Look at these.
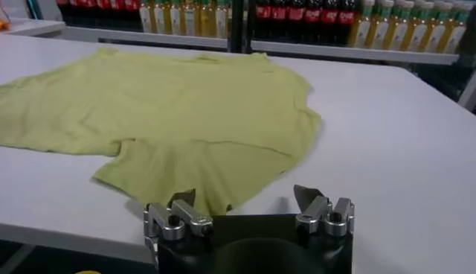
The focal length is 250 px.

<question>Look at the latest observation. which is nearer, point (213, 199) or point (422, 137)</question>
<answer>Closer: point (213, 199)</answer>
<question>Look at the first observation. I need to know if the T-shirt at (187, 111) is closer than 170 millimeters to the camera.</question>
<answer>No.</answer>
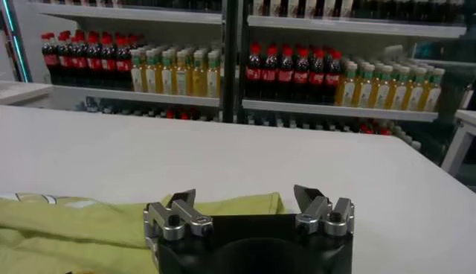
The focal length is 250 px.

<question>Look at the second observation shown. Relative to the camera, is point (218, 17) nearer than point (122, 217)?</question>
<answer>No.</answer>
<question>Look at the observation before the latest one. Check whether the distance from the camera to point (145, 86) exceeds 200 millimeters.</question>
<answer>Yes.</answer>
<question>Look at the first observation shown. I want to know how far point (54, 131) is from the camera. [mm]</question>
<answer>It's about 324 millimeters away.</answer>
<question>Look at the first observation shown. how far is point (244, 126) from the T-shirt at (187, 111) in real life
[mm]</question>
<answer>I get 100 millimeters.</answer>
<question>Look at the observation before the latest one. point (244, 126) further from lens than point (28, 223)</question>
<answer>Yes.</answer>
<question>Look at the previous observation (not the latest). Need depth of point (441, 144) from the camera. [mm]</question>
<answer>It's about 351 millimeters away.</answer>
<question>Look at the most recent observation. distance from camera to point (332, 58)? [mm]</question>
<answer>I'd estimate 1081 millimeters.</answer>
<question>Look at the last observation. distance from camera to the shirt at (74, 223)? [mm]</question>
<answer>It's roughly 310 millimeters from the lens.</answer>
